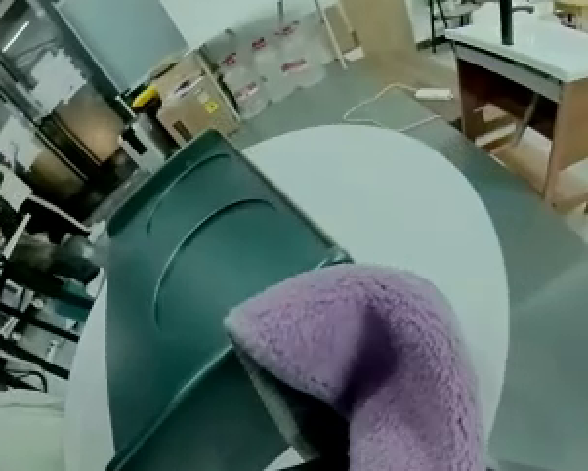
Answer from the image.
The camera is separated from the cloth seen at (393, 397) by 68mm.
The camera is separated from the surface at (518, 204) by 876mm.
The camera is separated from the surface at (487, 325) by 125mm.
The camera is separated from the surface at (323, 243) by 127mm.
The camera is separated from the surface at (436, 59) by 2517mm.
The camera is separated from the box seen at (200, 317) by 140mm.
